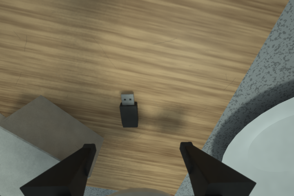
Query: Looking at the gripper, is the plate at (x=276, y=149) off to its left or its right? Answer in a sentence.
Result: To line up with the plate at (x=276, y=149), the gripper must shift right.
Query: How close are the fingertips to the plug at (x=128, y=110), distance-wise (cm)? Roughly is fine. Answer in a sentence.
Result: Right now, the plug at (x=128, y=110) is 3 centimeters from the gripper tips.
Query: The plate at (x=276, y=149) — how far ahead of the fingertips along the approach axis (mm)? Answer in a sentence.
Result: In the gripper's forward direction, the gap from the tips to the plate at (x=276, y=149) measures 22 millimeters.
